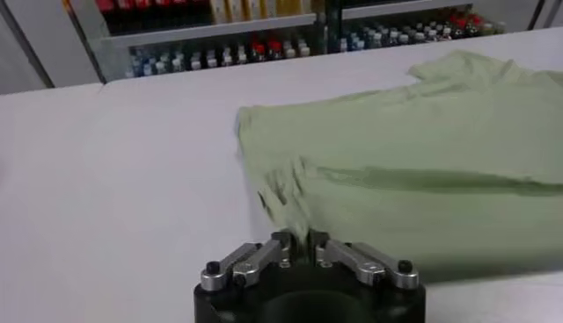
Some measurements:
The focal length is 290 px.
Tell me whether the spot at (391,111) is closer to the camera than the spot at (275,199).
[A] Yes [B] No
[B] No
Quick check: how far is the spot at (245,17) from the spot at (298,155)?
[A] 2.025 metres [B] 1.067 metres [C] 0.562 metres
[B] 1.067 metres
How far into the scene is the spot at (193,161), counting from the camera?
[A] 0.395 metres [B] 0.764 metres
[A] 0.395 metres
